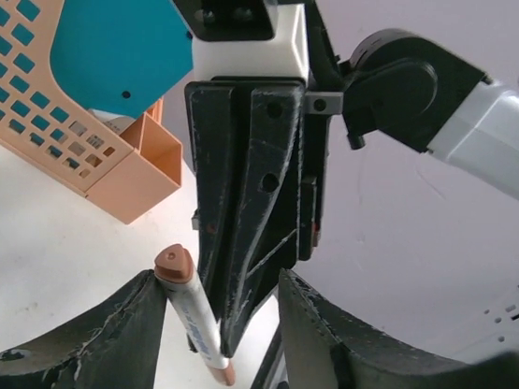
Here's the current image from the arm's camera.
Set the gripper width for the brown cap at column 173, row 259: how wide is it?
1.2 cm
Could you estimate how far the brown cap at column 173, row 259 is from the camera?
12.9 cm
